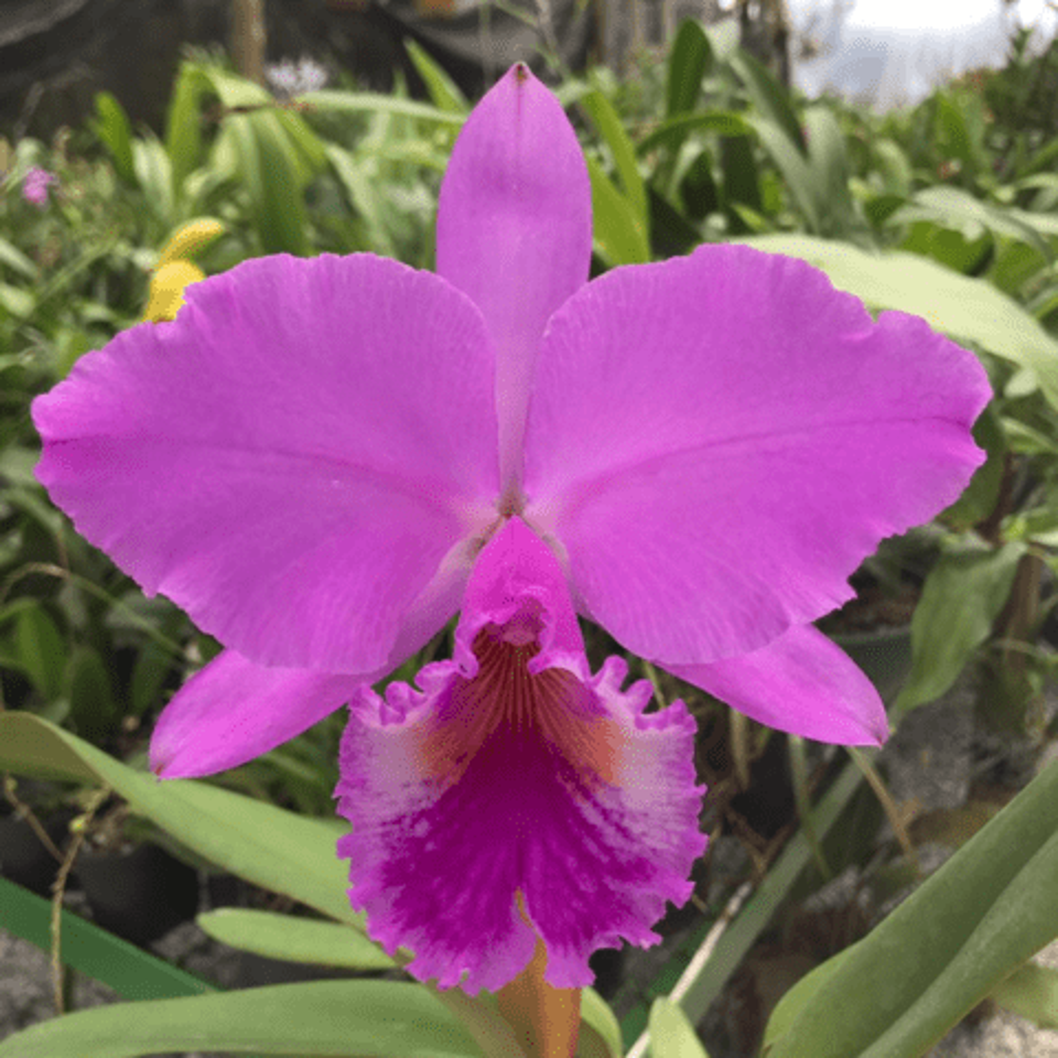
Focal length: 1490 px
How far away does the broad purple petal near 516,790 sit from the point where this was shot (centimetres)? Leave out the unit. 24.6
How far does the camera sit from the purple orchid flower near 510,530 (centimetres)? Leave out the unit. 25.7
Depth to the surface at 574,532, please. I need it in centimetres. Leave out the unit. 26.0
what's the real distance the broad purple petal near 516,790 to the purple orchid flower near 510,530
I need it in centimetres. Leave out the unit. 4.4
